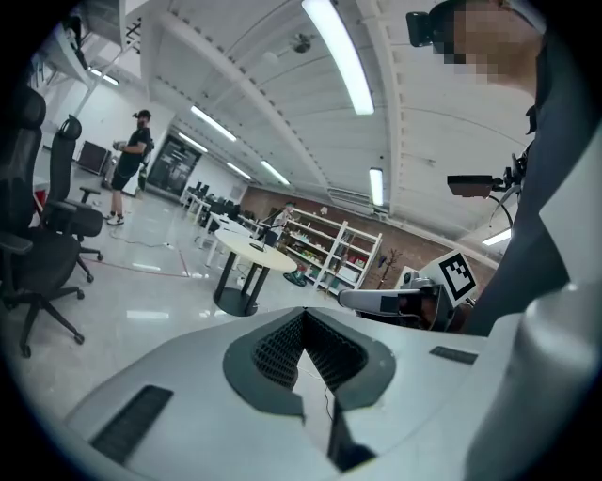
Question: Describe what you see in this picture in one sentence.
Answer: A wide-angle view over a gripper shows a bright workshop-like office with office chairs, a round-ended table, white shelves against a brick wall, a person in a cap standing on the left and another person close by on the right with a blurred face.

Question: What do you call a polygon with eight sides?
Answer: An octagon

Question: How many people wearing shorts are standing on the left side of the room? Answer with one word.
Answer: One

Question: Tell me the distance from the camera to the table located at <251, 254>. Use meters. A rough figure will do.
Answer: 1.2 meters.

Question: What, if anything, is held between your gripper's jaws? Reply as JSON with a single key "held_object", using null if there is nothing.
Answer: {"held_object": null}

